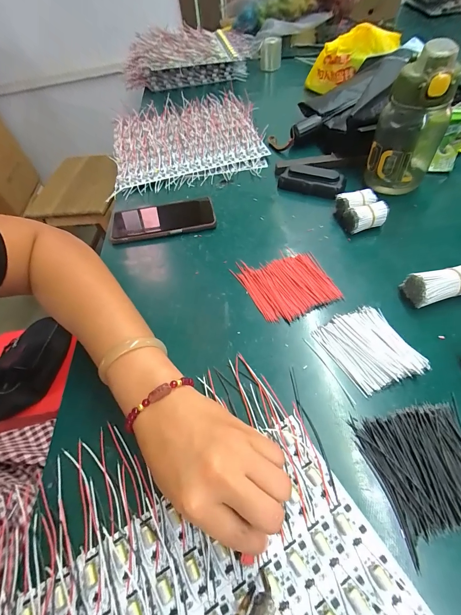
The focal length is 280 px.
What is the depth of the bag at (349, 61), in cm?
61.1
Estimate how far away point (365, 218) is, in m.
0.39
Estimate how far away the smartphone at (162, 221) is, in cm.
45.2
